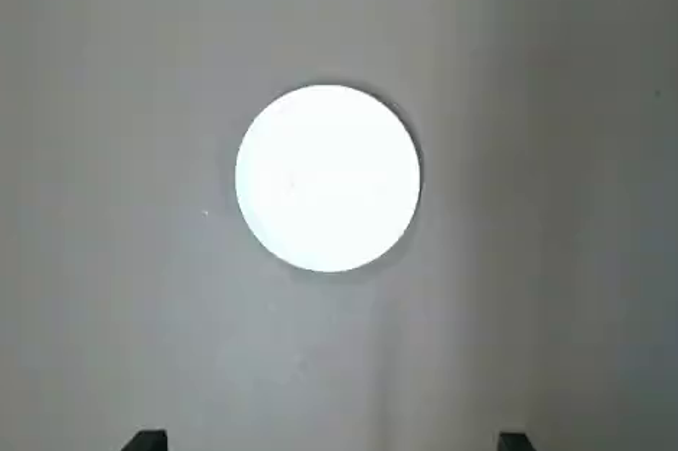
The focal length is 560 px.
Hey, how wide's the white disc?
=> 186mm.
